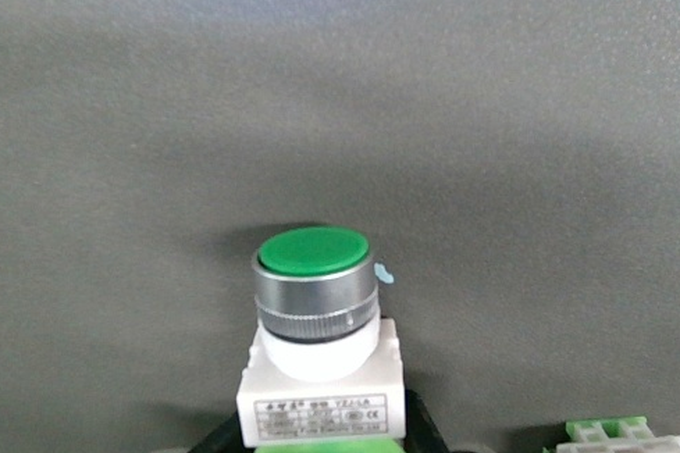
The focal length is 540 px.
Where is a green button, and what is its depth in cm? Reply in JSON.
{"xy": [313, 250], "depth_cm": 11.8}
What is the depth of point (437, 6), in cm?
11.8
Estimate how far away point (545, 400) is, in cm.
15.5
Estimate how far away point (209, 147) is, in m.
0.127
